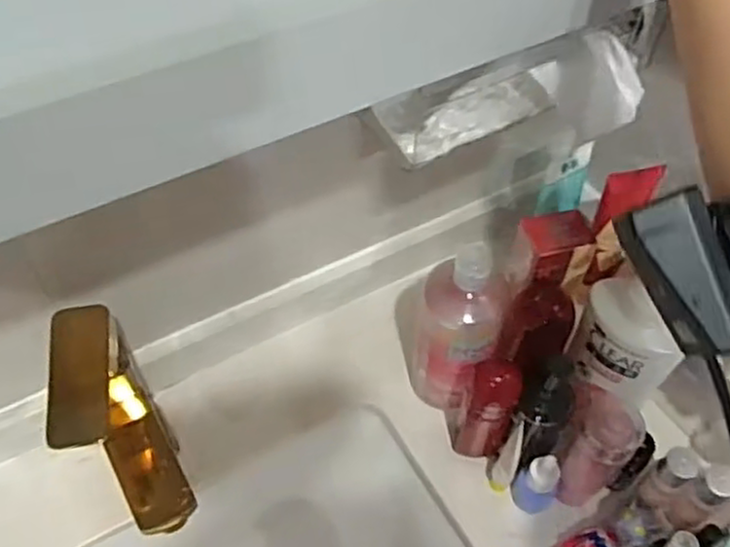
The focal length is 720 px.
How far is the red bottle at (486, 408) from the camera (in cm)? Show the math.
Opposite edges: (504, 359), (469, 457)
Real span ≈ 8.5 cm
Span in the image = √((504 − 469)² + (457 − 359)²) = 104 px
Distance = focal length × real span ÷ span in the image = 720 × 8.5 ÷ 104 = 58.8 cm
